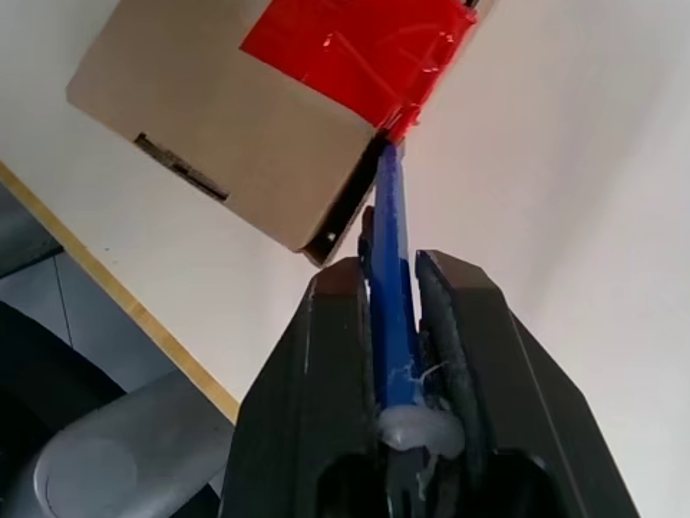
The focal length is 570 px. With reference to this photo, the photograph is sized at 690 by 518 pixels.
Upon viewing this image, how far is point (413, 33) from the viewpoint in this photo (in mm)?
149

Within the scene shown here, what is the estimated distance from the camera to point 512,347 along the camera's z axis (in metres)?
0.07

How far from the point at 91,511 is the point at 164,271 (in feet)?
0.66

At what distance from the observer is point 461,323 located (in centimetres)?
6.9

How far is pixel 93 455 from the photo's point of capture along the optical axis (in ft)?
1.19

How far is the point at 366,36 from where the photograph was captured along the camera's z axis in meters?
0.15

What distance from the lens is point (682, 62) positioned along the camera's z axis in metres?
0.20

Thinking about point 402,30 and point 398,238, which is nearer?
point 398,238

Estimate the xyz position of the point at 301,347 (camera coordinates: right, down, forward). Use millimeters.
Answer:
(-5, 10, 68)

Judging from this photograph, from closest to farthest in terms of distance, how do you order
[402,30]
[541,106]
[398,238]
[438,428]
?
1. [438,428]
2. [398,238]
3. [402,30]
4. [541,106]

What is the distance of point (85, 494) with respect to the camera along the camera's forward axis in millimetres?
352

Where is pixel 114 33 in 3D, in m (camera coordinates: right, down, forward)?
(-0.066, -0.064, 0.159)

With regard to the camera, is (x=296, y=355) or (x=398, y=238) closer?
(x=296, y=355)

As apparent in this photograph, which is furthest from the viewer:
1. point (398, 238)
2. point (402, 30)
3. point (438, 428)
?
point (402, 30)

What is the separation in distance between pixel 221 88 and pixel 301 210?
0.134 feet

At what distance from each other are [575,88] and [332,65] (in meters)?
0.11

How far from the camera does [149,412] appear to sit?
403 mm

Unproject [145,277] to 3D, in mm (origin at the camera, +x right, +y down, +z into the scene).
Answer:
(-82, 7, 235)

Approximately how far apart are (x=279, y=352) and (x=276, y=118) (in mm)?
96

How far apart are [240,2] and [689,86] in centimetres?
16.8

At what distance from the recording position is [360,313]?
73 millimetres

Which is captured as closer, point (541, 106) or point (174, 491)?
point (541, 106)

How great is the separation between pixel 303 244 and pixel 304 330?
3.25 inches
